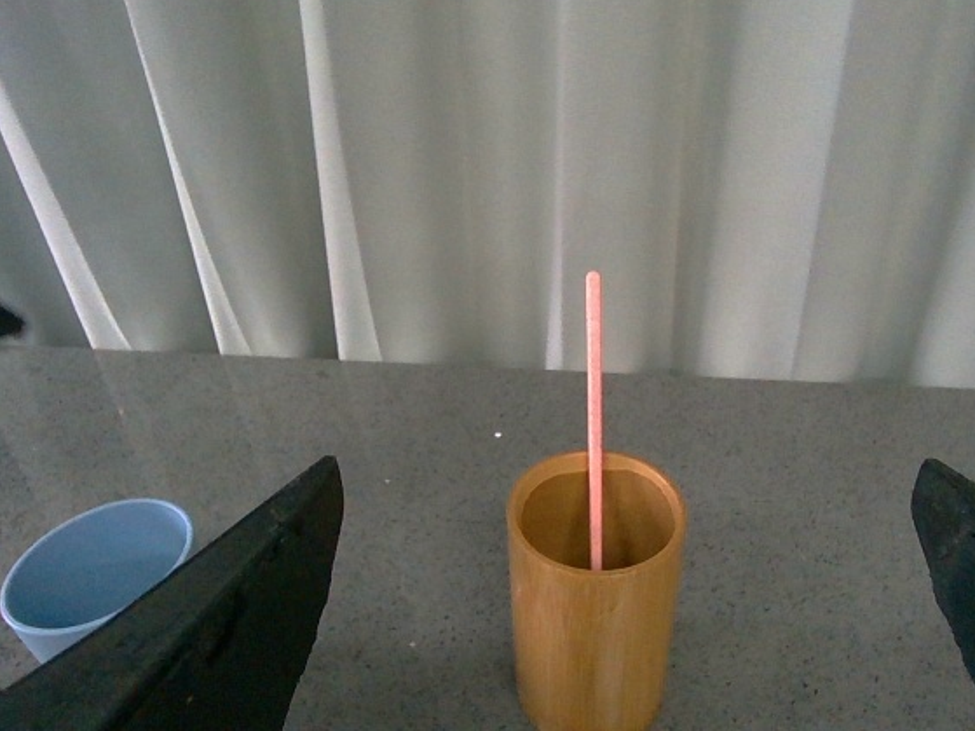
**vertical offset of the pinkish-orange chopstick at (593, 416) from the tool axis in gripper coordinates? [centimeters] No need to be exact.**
Down by 14 cm.

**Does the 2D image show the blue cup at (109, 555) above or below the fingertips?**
Below.

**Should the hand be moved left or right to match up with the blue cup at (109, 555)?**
Left.

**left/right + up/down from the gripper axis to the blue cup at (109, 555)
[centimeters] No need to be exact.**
Left by 24 cm, down by 21 cm.

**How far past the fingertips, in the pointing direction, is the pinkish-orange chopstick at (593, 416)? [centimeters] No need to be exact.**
20 cm.

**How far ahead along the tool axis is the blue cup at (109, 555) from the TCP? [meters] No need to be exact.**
0.17 m.

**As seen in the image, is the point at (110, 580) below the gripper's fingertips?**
Yes.

